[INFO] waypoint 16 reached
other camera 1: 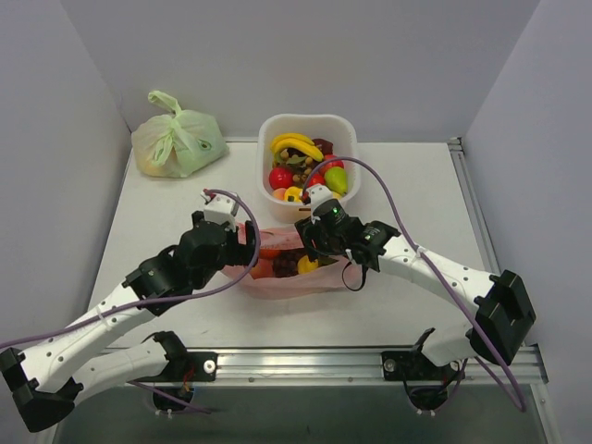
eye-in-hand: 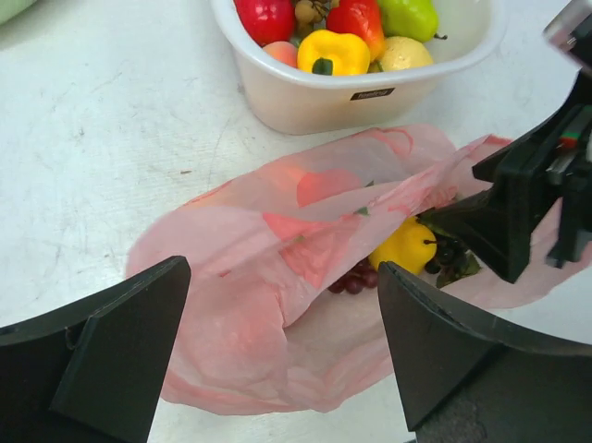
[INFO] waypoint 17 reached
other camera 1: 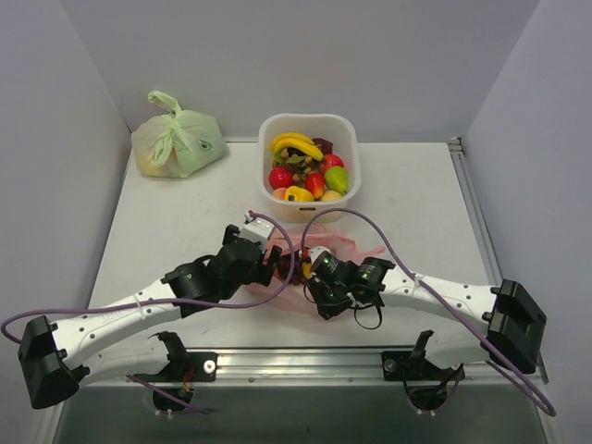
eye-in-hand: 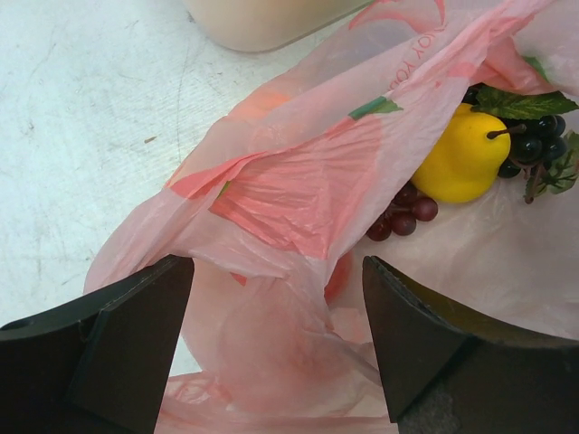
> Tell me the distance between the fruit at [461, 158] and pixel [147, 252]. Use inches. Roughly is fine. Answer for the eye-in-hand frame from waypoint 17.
8
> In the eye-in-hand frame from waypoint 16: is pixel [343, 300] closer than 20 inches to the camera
yes
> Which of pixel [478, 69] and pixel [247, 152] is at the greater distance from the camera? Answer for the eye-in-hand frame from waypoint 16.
pixel [478, 69]
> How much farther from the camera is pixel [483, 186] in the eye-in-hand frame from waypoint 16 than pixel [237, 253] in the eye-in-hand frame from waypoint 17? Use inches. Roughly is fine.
7
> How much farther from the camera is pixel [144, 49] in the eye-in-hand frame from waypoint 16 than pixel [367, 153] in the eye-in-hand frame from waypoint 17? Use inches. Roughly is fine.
10
